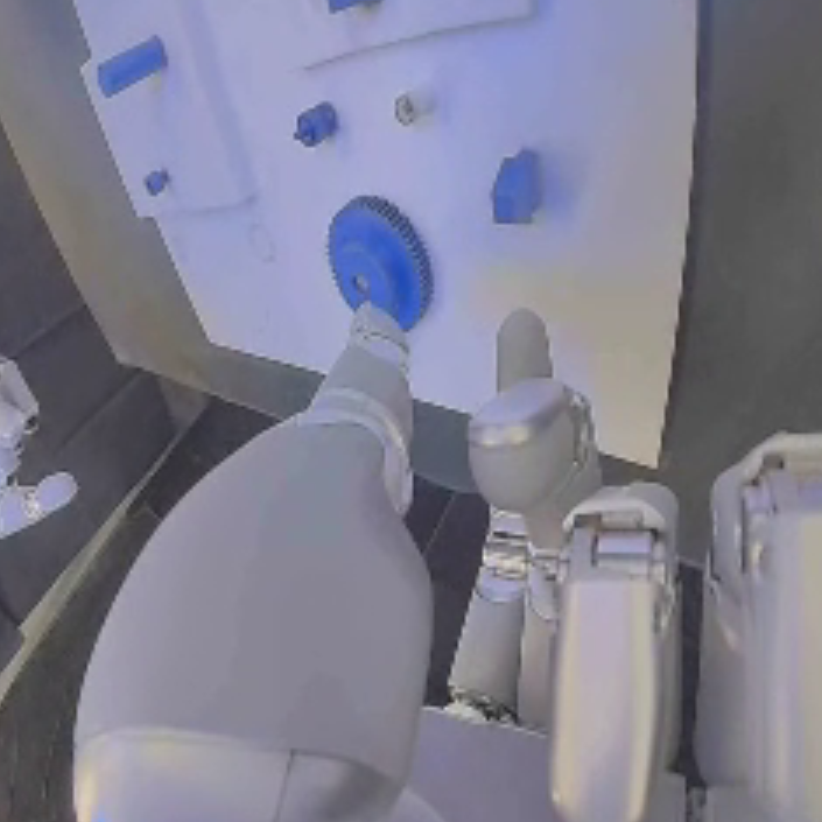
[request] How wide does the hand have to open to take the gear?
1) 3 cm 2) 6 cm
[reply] 2)
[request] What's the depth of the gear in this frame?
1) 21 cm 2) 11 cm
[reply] 1)
